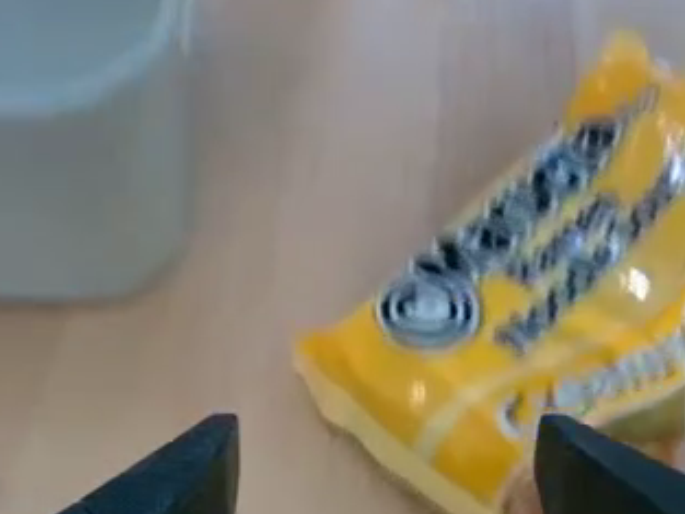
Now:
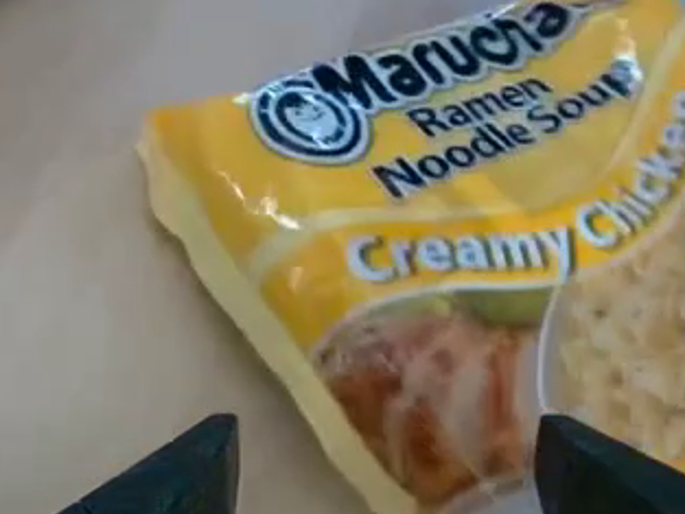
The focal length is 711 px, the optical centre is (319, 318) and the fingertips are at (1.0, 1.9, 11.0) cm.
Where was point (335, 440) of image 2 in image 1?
out of view
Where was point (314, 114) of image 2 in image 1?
[428, 302]
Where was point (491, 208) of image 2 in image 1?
[605, 334]
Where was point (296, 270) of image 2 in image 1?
[458, 443]
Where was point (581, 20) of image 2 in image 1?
[624, 128]
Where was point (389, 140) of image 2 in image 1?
[498, 302]
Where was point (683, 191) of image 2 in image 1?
out of view
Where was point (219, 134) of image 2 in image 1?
[359, 349]
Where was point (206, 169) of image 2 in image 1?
[359, 380]
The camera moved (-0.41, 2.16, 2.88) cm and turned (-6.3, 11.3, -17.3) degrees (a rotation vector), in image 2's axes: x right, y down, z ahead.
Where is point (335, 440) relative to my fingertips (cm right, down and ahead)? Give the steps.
Match in image 1: out of view, so can't triangulate
Estimated depth ≈ 13.4 cm
Right of the camera = (x − centre x) × depth / focal length = (335 − 319) × 13.4 / 711 = 0.3 cm
Down from the camera = (y − centre y) × depth / focal length = (440 − 318) × 13.4 / 711 = 2.3 cm
From the fingertips = (right, down, depth) − fingertips = (0.3, 2.3, 13.4) − (1.0, 1.9, 11.0) = (-0.7, 0.4, 2.4) cm
Between the fingers? no
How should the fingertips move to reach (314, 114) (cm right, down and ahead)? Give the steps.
Match in image 1: (428, 302)
Lens distortion: small
Without the rotation = (428, 302) rotated by (6.3, -11.3, 17.3) degrees = (301, 237)
Disparity in y = 237 − 114 = 123 px
Pixels from centre = 237 − 318 = -81 px
Depth = (focal length × move down − pixels from centre × move ahead) / disparity = (711 × 2.16 − (-81) × 2.88) / 123 = (1535.76 − (-233.28)) / 123 = 1769.04 / 123 = 14.4 cm
Right of the camera = (x − centre x) × depth / focal length = (314 − 319) × 14.4 / 711 = -0.1 cm
Down from the camera = (y − centre y) × depth / focal length = (114 − 318) × 14.4 / 711 = -4.1 cm
From the fingertips = (right, down, depth) − fingertips = (-0.1, -4.1, 14.4) − (1.0, 1.9, 11.0) = (-1.1, -6.0, 3.4) cm
Between the fingers? no
